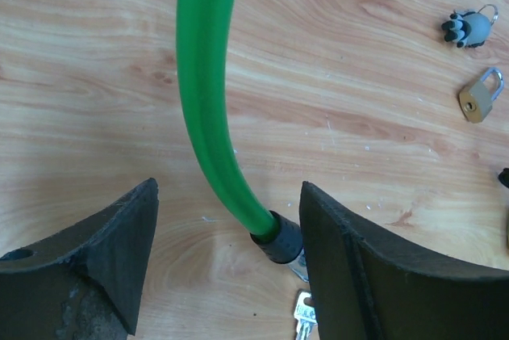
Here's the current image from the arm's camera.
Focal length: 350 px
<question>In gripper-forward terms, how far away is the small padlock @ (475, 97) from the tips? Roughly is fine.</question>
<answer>Roughly 0.13 m</answer>
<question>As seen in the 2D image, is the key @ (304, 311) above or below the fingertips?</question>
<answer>Below</answer>
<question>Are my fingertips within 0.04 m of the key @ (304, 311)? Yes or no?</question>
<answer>No</answer>
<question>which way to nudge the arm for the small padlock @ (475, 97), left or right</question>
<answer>Right</answer>
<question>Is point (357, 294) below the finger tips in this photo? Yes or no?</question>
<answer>Yes</answer>
